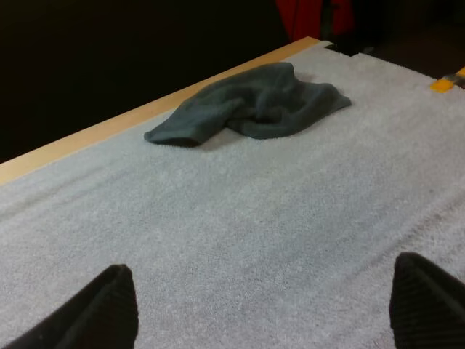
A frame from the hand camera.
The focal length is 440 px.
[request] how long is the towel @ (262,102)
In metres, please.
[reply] around 0.270 metres
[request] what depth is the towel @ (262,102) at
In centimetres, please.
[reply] around 67.9 centimetres
